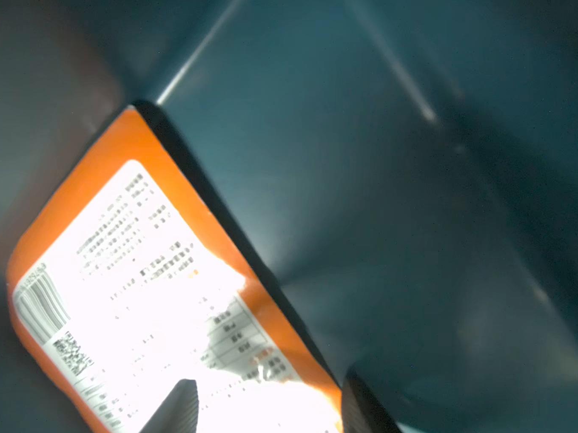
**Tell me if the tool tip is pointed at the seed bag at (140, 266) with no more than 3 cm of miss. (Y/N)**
N

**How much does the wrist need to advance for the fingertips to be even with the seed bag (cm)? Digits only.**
2.4

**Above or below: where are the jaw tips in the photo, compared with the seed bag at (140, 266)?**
below

